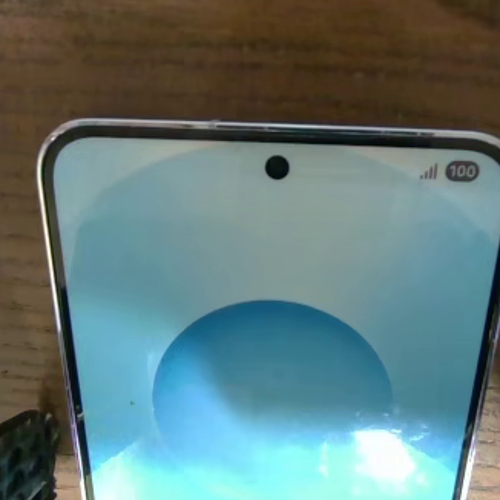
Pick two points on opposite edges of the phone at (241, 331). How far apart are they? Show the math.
Actual size ≈ 7.7 cm
Opposite edges: (59, 331), (497, 331)
Apparent size = 497 - 59 = 438 px
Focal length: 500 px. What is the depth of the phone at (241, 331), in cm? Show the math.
Depth = focal length * actual size / apparent size = 500 * 7.7 / 438 = 8.8 cm
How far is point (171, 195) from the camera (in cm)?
7.9
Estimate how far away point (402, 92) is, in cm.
7.5
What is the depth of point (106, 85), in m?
0.07
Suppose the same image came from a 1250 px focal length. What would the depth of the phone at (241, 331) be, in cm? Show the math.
Depth = focal length * actual size / apparent size = 1250 * 7.7 / 438 = 22.0 cm
